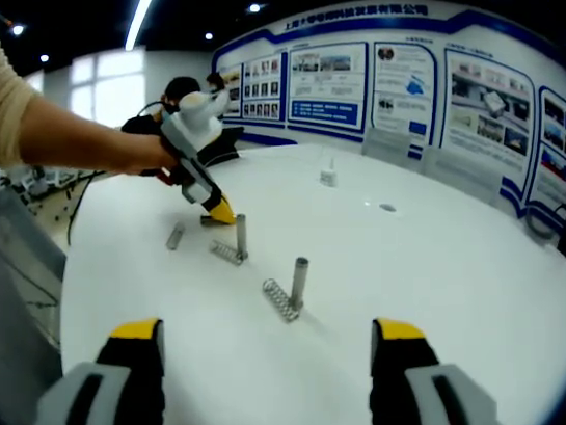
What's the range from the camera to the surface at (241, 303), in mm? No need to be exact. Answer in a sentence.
The photo places the surface at (241, 303) at a depth of 203 millimetres.
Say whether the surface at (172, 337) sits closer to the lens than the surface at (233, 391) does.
nope
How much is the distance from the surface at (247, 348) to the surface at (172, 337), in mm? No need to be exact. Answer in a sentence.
The segment joining the surface at (247, 348) and the surface at (172, 337) has a length of 69 millimetres.
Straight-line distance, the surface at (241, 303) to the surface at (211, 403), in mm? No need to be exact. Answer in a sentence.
The surface at (241, 303) and the surface at (211, 403) are 107 millimetres apart.
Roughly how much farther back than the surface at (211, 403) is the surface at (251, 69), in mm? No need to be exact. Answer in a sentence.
The extra depth of the surface at (251, 69) over the surface at (211, 403) is 2933 millimetres.
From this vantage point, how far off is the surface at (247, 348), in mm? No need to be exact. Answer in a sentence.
From where the picture was taken, the surface at (247, 348) is about 157 millimetres away.
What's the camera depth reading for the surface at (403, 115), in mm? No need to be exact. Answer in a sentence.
The scene depth at the surface at (403, 115) is 1717 millimetres.
